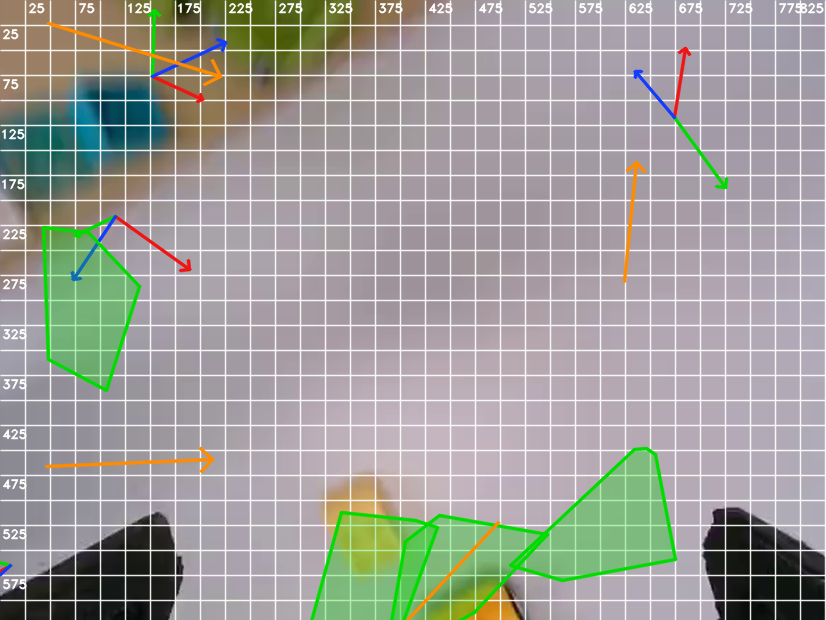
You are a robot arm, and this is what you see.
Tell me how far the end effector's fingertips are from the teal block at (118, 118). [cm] 26.1
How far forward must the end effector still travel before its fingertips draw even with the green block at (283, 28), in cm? 22.6
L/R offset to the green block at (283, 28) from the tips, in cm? 7.6 to the left
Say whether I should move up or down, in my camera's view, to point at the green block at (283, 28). up
